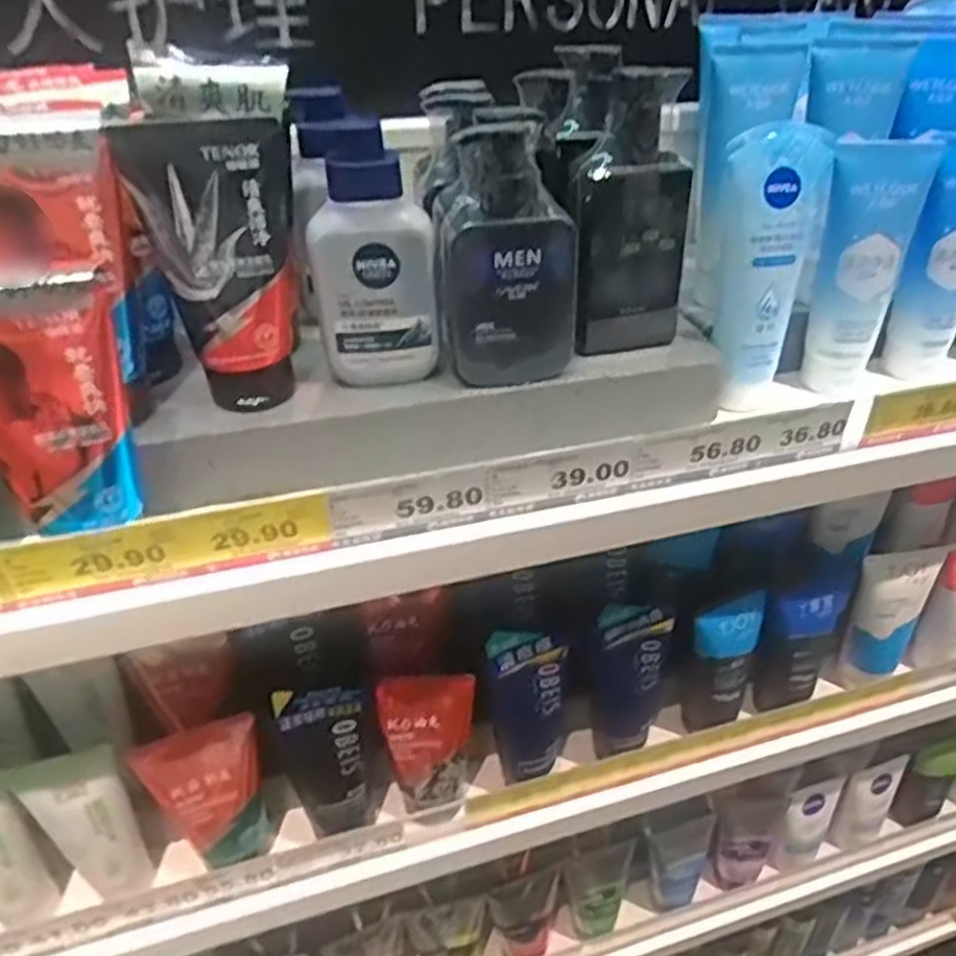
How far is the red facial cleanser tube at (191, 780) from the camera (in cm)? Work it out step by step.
Opposite edges: (188, 730), (231, 864)
True span ≈ 9.4 cm
Span in pixels = √((231 - 188)² + (864 - 730)²) = 141 px
Focal length ≈ 800 px
Distance from the camera = focal length × true span / span in pixels = 800 × 9.4 / 141 = 53.3 cm
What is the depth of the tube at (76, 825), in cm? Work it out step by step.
Opposite edges: (57, 757), (106, 898)
True span ≈ 9.7 cm
Span in pixels = √((106 - 57)² + (898 - 757)²) = 149 px
Distance from the camera = focal length × true span / span in pixels = 800 × 9.7 / 149 = 52.1 cm
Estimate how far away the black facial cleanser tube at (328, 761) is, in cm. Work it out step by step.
Opposite edges: (311, 689), (351, 830)
True span ≈ 10.3 cm
Span in pixels = √((351 - 311)² + (830 - 689)²) = 147 px
Distance from the camera = focal length × true span / span in pixels = 800 × 10.3 / 147 = 56.1 cm
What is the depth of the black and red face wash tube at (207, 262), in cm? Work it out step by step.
Opposite edges: (214, 119), (226, 410)
True span ≈ 15.0 cm
Span in pixels = √((226 - 214)² + (410 - 119)²) = 291 px
Distance from the camera = focal length × true span / span in pixels = 800 × 15.0 / 291 = 41.2 cm
